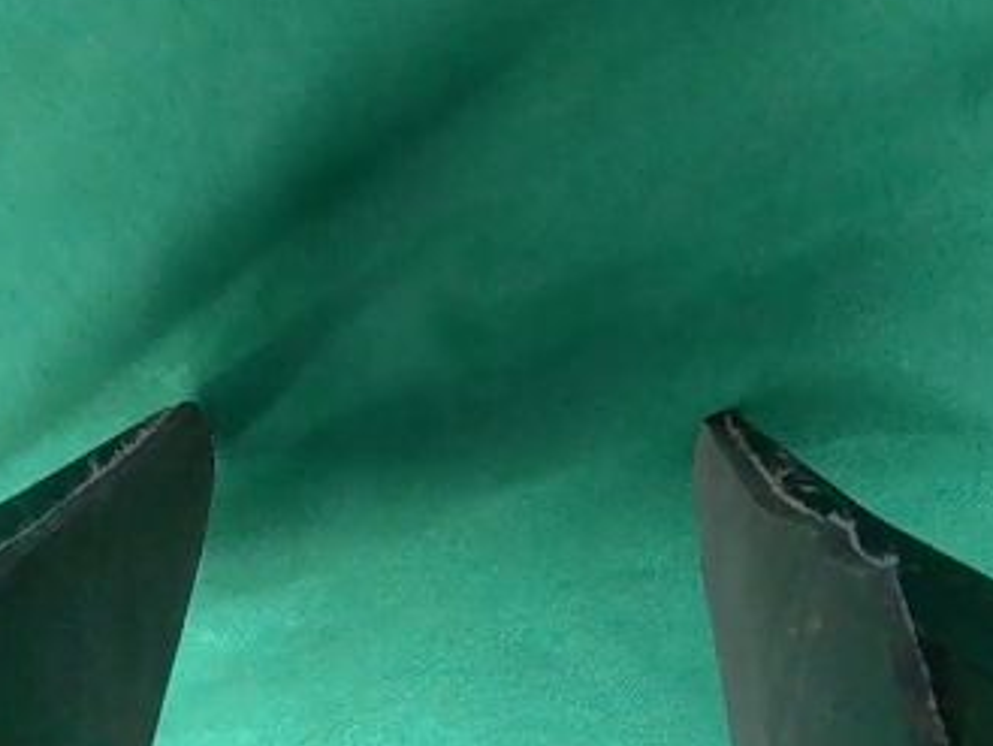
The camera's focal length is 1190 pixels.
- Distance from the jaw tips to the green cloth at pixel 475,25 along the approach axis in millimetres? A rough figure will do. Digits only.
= 16
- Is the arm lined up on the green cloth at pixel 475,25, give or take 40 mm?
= nope
